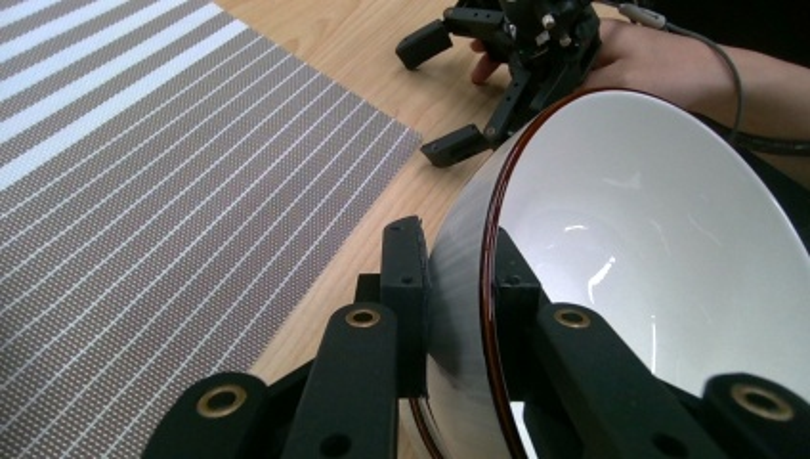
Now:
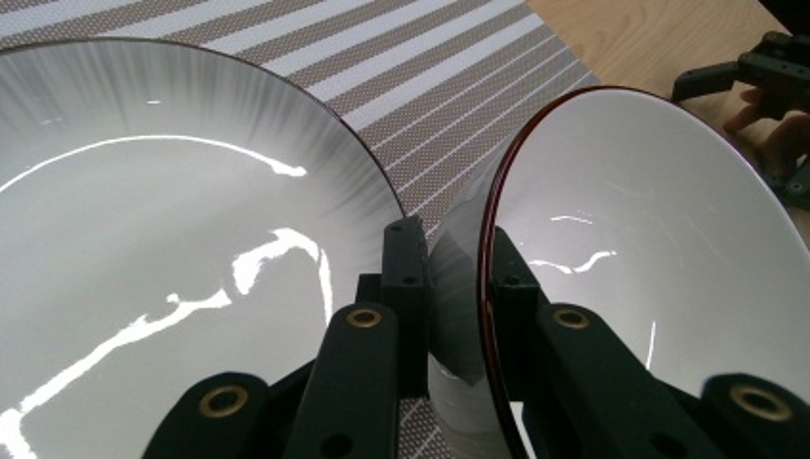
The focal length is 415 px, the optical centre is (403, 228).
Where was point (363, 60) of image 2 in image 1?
[0, 120]
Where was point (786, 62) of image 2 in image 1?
[477, 10]
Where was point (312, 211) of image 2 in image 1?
out of view
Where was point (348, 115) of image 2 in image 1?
out of view
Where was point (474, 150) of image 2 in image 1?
[145, 181]
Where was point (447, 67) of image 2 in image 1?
[116, 103]
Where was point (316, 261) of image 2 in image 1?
out of view
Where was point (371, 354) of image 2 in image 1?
on the gripper
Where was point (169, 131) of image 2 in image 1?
out of view
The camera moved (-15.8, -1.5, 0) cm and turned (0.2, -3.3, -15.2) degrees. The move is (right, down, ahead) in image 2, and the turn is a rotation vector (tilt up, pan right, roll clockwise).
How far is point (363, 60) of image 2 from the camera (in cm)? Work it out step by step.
In image 1: (0, 120)
Lens distortion: small
Without the rotation = (0, 120) rotated by (-0.2, 3.3, 15.2) degrees = (83, 33)
Shift in x = 83 - 363 = -280 px
Pixels from centre = 83 - 403 = -320 px
Depth = (focal length * move right - pixels from centre * move ahead) / shift = (415 * (-15.8) - (-320) * 0) / (-280) = (-6557 - 0) / (-280) = -6557 / (-280) = 23.4 cm
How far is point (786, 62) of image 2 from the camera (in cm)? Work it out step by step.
In image 1: (477, 10)
Lens distortion: small
Without the rotation = (477, 10) rotated by (-0.2, 3.3, 15.2) degrees = (557, 39)
Shift in x = 557 - 786 = -229 px
Pixels from centre = 557 - 403 = 154 px
Depth = (focal length * move right - pixels from centre * move ahead) / shift = (415 * (-15.8) - 154 * 0) / (-229) = (-6557 - 0) / (-229) = -6557 / (-229) = 28.6 cm
